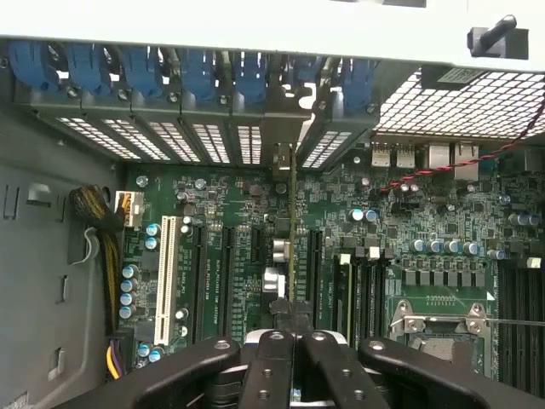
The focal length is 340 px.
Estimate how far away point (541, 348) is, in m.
0.244
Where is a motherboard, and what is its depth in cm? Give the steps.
Pixel: (398, 263)
Endpoints: (124, 255), (538, 266)
Span in pixels = sqrt((538 - 124)^2 + (266 - 255)^2) = 414 px
Actual span: about 29.0 cm
Depth = focal length * actual span / span in pixels = 340 * 29.0 / 414 = 23.8 cm
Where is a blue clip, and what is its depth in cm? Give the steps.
Pixel: (88, 68)
Endpoints: (70, 72), (105, 66)
Span in pixels = sqrt((105 - 70)^2 + (72 - 66)^2) = 36 px
Actual span: about 1.3 cm
Depth = focal length * actual span / span in pixels = 340 * 1.3 / 36 = 12.3 cm
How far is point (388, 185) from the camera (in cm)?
24.0
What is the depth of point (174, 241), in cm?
22.7
